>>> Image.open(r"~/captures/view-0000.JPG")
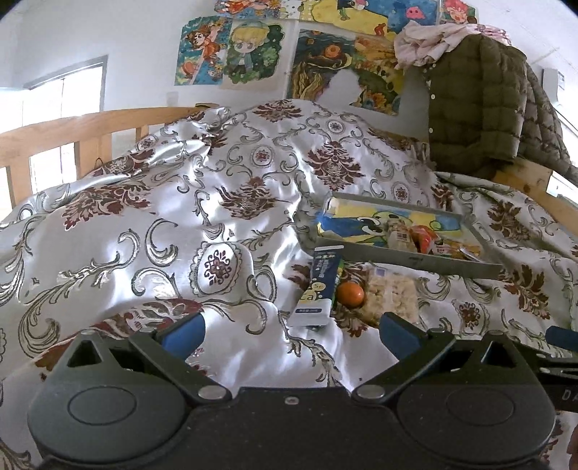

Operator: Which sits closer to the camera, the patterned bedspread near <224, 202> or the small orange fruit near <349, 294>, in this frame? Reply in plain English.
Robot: I'd say the small orange fruit.
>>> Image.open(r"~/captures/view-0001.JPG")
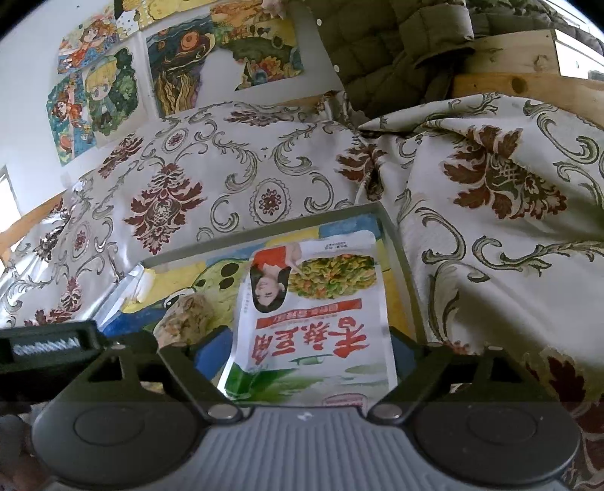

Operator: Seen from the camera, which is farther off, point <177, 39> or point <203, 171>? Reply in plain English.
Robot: Point <177, 39> is farther.
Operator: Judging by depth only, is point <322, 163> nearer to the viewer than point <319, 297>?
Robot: No
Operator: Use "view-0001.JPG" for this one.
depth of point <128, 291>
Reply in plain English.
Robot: 33.6 cm or so.
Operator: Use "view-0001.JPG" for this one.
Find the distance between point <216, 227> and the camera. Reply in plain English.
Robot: Approximately 40.4 cm.
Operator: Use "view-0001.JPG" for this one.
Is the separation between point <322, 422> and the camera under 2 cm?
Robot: No
